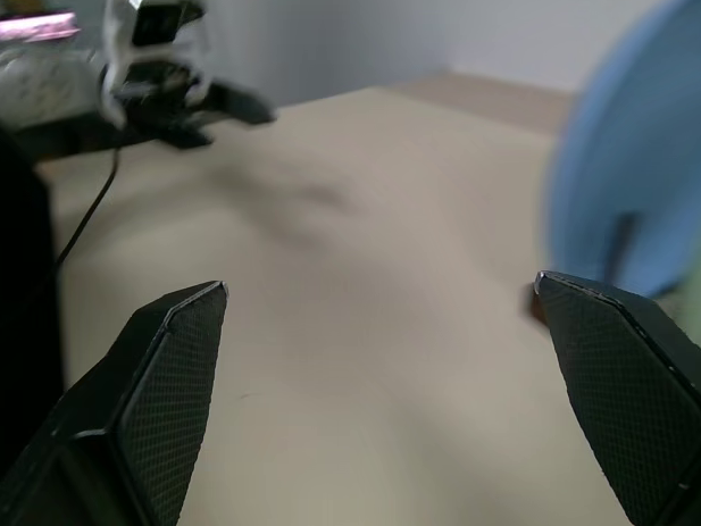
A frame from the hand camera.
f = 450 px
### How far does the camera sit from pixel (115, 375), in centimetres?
Close to 6.2 cm.

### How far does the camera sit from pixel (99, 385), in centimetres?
Close to 6.0 cm.

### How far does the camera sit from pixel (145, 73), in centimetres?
Close to 36.0 cm.

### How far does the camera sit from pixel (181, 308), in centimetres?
Close to 7.7 cm.

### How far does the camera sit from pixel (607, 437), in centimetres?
Close to 7.6 cm.

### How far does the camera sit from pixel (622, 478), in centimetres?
Close to 7.2 cm.

